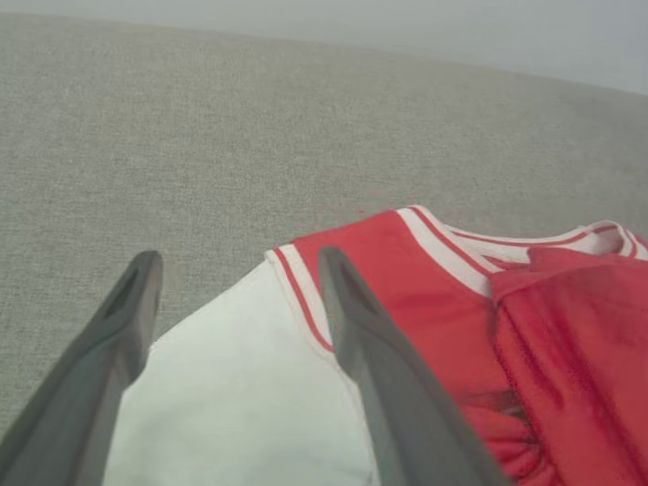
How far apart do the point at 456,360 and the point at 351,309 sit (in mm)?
150

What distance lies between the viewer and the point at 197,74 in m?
0.31

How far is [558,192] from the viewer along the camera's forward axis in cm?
32.7

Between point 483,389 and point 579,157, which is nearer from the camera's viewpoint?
point 483,389

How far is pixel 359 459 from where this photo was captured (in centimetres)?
18.5

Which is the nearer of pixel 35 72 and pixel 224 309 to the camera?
pixel 224 309

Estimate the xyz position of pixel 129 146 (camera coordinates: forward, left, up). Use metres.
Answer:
(0.240, 0.128, 0.064)

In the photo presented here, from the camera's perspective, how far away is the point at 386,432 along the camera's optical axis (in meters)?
0.07

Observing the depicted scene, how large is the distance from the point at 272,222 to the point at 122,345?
0.17 meters

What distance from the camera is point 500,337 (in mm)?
221

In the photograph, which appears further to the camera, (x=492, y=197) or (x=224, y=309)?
(x=492, y=197)

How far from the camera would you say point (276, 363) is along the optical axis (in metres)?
0.19

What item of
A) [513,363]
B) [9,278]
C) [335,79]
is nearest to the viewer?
[9,278]

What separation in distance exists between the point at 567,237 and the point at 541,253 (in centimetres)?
5.2

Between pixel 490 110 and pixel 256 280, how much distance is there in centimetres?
28.8

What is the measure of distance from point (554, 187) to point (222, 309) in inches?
10.77

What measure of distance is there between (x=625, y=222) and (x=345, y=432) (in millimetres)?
276

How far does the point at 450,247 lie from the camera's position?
9.79 inches

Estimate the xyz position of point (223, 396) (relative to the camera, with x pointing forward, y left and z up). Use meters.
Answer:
(0.178, 0.047, -0.071)

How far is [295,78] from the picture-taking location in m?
0.33

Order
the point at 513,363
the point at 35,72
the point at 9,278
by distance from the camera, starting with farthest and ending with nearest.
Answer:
the point at 35,72, the point at 513,363, the point at 9,278

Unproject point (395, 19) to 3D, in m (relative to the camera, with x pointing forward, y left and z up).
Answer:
(0.579, -0.102, 0.324)

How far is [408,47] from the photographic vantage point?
2.024 ft
